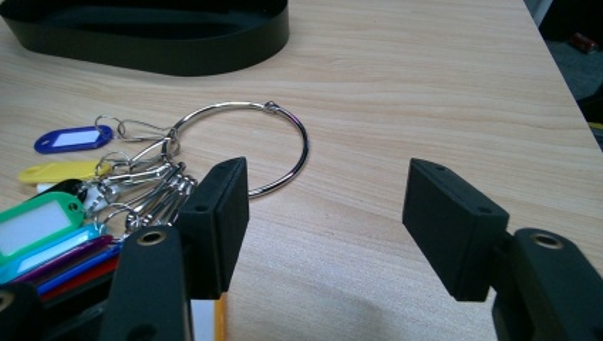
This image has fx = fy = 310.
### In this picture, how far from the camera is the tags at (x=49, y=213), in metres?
0.140 m.

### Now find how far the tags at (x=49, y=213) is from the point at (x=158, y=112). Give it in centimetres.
9.9 cm.

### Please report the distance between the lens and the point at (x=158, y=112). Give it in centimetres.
21.7 cm.

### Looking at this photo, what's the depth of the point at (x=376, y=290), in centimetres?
12.6 cm.

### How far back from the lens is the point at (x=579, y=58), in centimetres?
154.2 cm.

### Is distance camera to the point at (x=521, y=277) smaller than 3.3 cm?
No.

